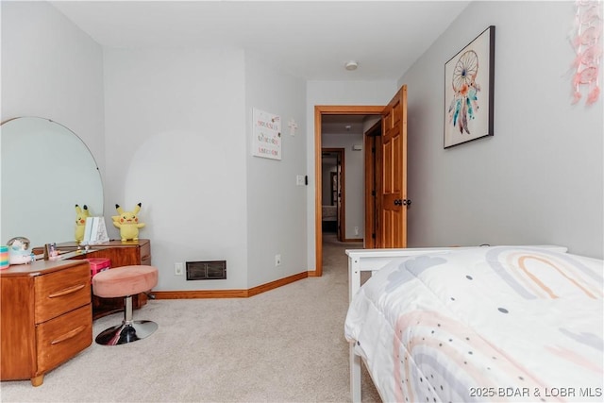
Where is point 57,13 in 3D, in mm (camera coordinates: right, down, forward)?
(-1854, -1422, 2104)

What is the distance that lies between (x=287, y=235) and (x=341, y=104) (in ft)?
5.82

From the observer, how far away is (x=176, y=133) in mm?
2695

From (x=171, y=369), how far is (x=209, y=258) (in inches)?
48.3

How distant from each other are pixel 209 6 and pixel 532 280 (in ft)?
8.22

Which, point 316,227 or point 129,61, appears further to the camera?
point 316,227

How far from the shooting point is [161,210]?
270 cm

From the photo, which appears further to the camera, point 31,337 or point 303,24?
point 303,24

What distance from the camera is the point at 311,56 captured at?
2828mm

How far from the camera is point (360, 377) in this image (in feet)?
4.24

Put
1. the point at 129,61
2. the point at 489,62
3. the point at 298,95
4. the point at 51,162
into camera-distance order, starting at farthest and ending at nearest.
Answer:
the point at 298,95 → the point at 129,61 → the point at 51,162 → the point at 489,62

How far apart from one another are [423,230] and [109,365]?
268 centimetres

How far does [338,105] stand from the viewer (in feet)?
11.5

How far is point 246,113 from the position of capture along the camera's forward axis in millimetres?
2740

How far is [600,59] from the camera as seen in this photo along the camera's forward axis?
3.67 feet

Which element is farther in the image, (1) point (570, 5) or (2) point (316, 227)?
(2) point (316, 227)

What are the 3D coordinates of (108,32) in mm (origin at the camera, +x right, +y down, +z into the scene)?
(-1679, -1463, 2406)

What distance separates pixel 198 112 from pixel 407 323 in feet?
8.57

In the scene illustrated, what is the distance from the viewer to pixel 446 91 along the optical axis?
2.25 m

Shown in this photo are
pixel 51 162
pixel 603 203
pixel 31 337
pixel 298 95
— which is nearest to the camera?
pixel 603 203

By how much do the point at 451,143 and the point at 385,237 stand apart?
1.37m

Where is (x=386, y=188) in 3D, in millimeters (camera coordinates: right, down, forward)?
(961, -150, 3160)

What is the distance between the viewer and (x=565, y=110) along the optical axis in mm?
1273
